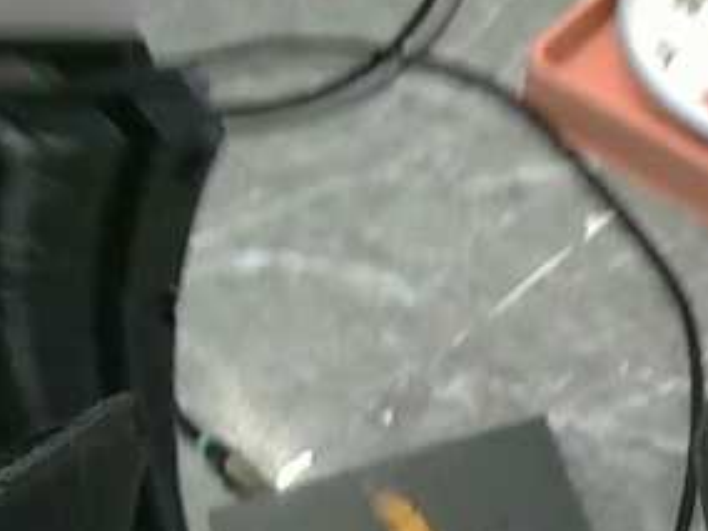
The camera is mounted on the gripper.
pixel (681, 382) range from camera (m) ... 0.475
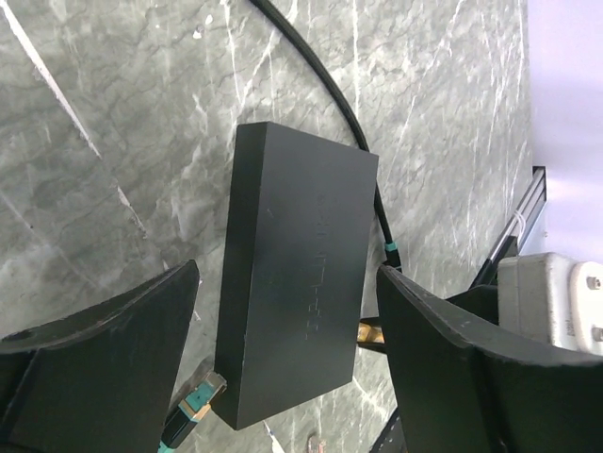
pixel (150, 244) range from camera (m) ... 0.171
